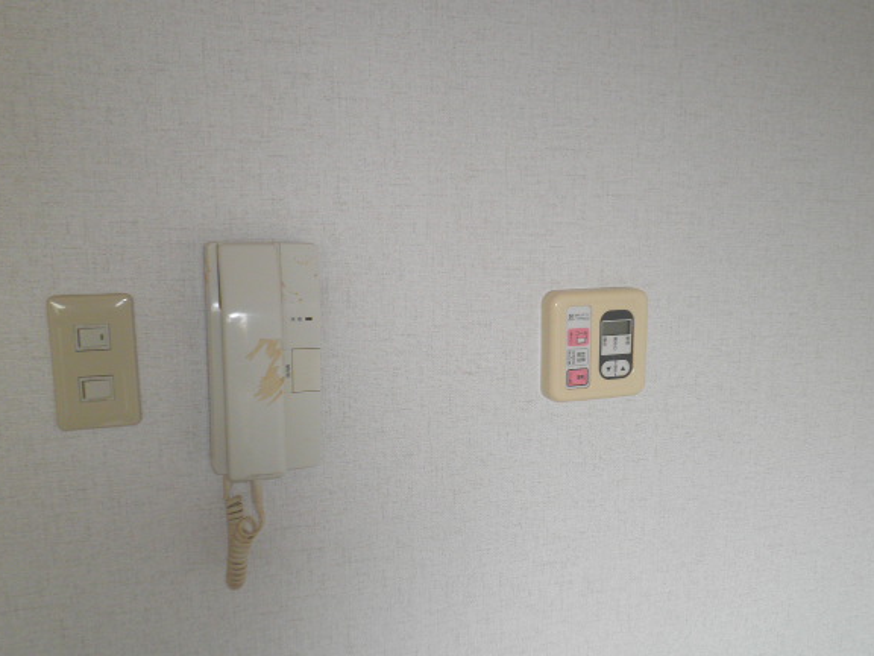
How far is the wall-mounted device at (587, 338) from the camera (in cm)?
80.2
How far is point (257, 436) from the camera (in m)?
0.657
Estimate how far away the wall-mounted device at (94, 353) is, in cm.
64.9
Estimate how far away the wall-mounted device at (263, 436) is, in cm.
68.4
